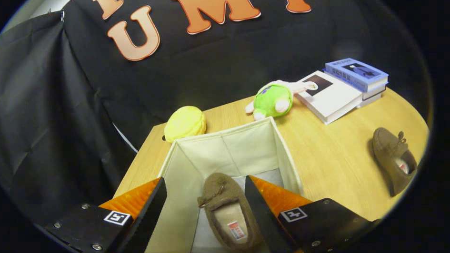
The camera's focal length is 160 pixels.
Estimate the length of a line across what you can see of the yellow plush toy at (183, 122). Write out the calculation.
Real size ≈ 15.1 cm
Opposite edges: (164, 128), (204, 117)
Apparent size = sqrt((204 - 164)^2 + (128 - 117)^2) = 41 px
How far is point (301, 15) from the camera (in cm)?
49.8
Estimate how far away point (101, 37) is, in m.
0.651
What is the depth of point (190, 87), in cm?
78.7
